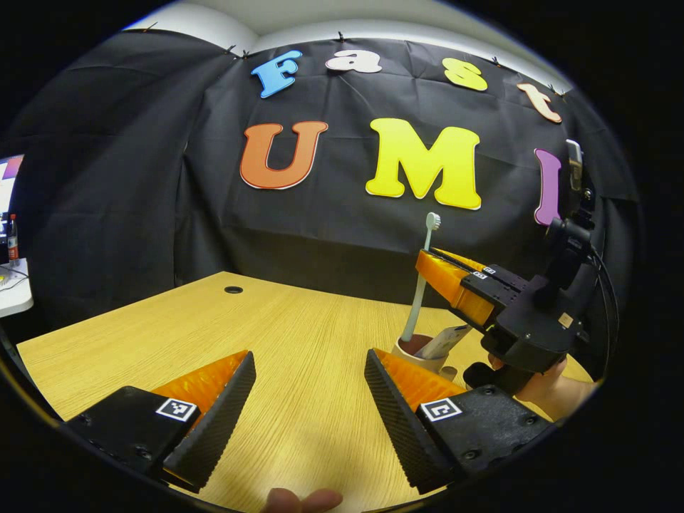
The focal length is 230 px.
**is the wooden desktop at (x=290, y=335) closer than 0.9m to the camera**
yes

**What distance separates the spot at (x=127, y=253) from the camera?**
It's about 0.449m away.

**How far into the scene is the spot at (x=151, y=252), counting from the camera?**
That's 0.538m.

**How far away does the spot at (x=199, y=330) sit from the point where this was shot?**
I'd say 0.328m.

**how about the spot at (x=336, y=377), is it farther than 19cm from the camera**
yes

